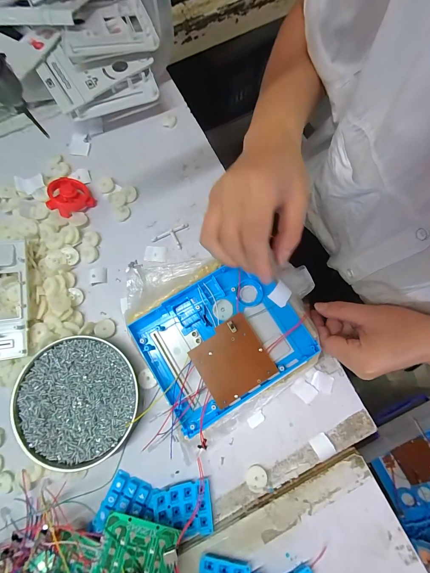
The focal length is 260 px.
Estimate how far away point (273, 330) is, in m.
0.272
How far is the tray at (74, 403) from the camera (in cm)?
29.5
